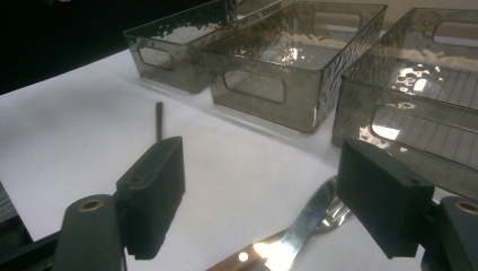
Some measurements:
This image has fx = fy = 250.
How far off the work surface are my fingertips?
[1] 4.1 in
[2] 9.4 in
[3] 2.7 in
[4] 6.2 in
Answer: [1] 4.1 in
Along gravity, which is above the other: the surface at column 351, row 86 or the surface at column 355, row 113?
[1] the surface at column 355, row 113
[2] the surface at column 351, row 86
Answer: [2] the surface at column 351, row 86
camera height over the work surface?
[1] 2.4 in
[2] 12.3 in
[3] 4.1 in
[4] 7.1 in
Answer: [4] 7.1 in
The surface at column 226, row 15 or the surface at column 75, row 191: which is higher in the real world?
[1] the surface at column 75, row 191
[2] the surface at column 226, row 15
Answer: [2] the surface at column 226, row 15
